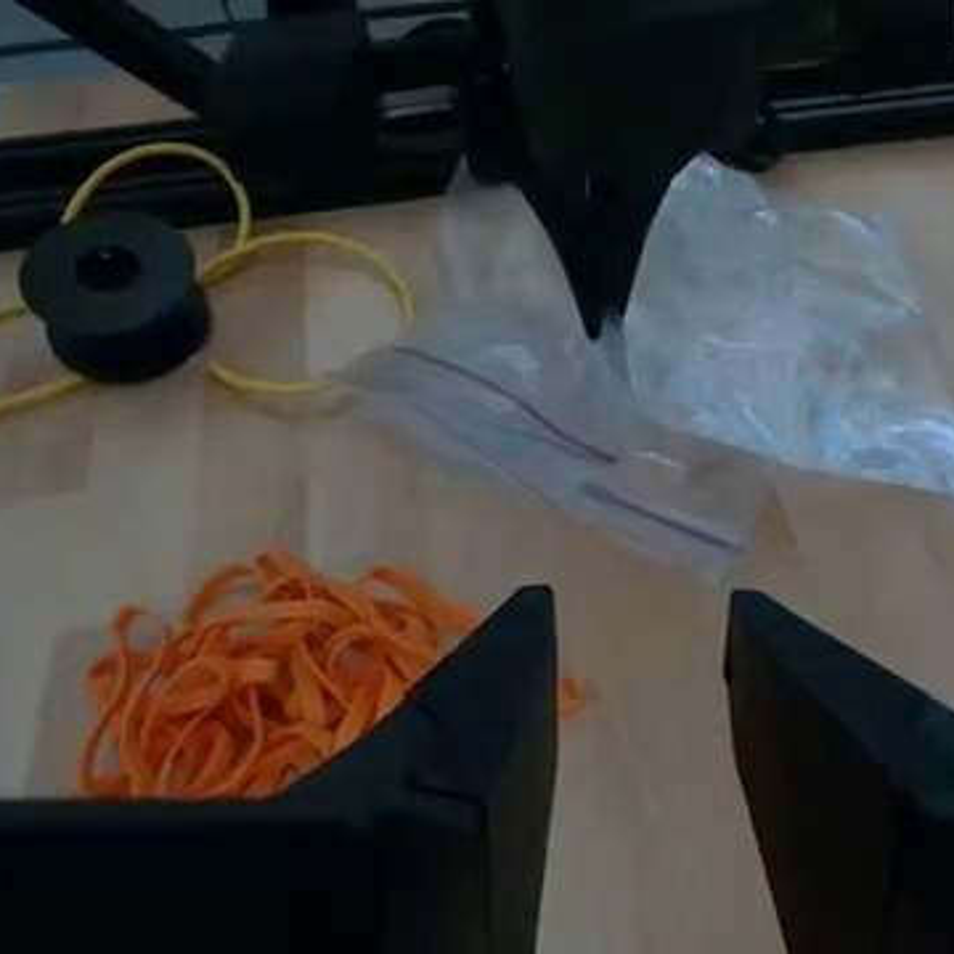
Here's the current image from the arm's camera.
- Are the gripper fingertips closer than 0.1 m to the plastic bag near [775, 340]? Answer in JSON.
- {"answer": false}
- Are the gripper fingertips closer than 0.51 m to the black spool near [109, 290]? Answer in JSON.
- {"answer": true}
